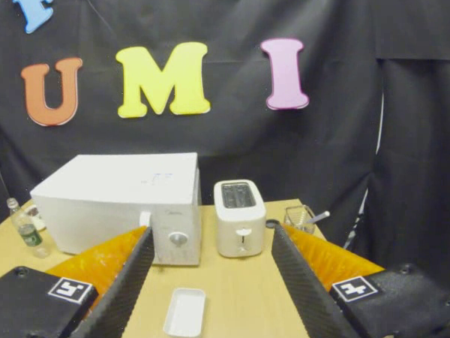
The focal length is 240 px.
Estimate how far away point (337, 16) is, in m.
0.790
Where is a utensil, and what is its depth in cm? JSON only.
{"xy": [321, 215], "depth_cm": 55.3}
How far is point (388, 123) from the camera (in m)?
0.810
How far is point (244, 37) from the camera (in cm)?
85.3
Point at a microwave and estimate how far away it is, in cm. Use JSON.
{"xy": [118, 199], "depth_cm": 48.2}
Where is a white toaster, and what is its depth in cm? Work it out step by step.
Position in the image: (238, 224)
Endpoints: (216, 220), (266, 217)
Apparent span = sqrt((266 - 216)^2 + (220 - 217)^2) = 50 px
Physical span: about 12.2 cm
Depth = focal length * physical span / apparent span = 240 * 12.2 / 50 = 58.6 cm
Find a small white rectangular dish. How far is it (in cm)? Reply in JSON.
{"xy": [187, 312], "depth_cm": 38.7}
